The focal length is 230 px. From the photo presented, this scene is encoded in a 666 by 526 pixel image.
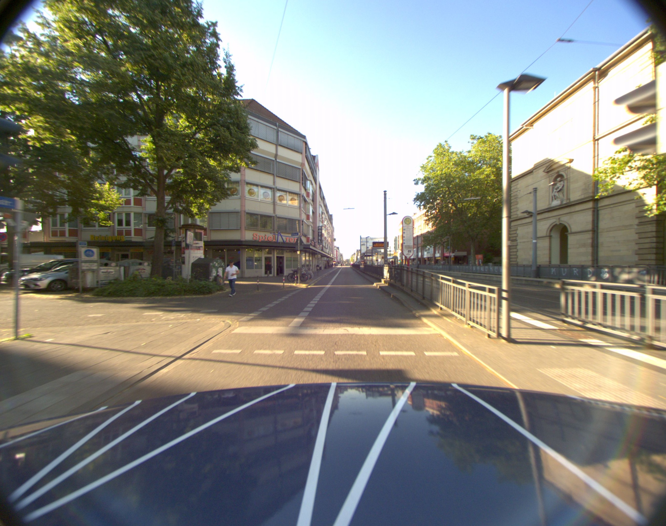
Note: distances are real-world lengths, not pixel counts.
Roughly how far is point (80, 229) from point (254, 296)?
25.0 m

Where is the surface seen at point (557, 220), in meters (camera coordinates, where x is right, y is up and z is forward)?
(19.82, 4.04, 20.79)

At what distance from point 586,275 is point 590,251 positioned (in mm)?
7812

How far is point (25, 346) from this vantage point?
4643 millimetres

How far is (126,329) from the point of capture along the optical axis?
5865 mm

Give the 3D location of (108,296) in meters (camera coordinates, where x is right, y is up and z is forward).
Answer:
(-9.93, -1.33, 10.27)

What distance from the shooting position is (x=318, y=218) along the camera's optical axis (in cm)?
3853

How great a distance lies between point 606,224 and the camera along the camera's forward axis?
56.5ft

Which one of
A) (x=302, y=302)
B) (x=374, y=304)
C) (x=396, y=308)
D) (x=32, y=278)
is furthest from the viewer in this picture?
(x=32, y=278)

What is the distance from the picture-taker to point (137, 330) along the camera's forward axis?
5.74 m

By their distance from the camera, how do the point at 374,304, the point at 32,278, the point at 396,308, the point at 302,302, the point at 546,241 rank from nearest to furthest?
the point at 396,308 < the point at 374,304 < the point at 302,302 < the point at 32,278 < the point at 546,241

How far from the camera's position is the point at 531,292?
1113 centimetres

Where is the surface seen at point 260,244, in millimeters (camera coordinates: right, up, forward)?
(-7224, 2086, 22791)

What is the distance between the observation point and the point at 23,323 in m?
6.31

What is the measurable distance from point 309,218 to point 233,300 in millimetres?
22420

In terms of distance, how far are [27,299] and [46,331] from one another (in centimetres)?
787

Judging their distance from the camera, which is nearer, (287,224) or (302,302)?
(302,302)

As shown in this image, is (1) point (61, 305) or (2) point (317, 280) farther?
(2) point (317, 280)

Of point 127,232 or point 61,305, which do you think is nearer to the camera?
point 61,305

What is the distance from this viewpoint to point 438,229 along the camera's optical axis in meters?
39.5

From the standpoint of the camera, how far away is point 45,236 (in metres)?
23.7

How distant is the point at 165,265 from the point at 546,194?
3290 centimetres

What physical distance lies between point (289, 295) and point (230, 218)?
1442 cm
